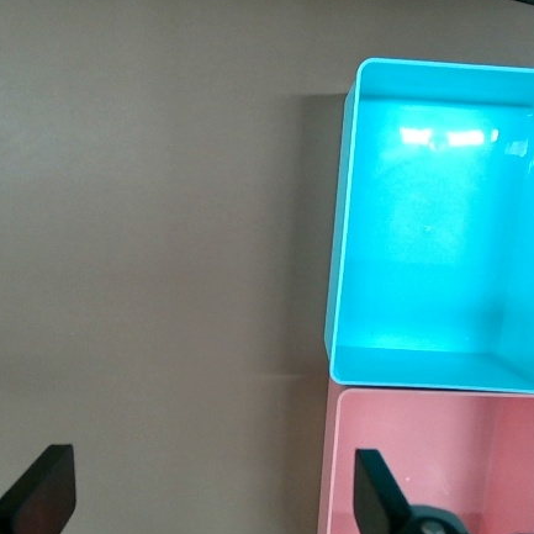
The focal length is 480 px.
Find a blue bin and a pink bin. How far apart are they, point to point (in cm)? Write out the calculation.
Blue bin: pixel (470, 159), depth ≈ 55.3 cm
Pink bin: pixel (470, 454), depth ≈ 61.7 cm
Difference across the image ≈ 36.8 cm
Depth difference = 61.7 − 55.3 = 6.4 cm
Total distance = √(difference across the image² + depth difference²) = √(36.8² + 6.4²) = 37.4 cm
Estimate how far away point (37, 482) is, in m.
0.125
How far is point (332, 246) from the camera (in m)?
0.570
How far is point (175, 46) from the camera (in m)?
0.528
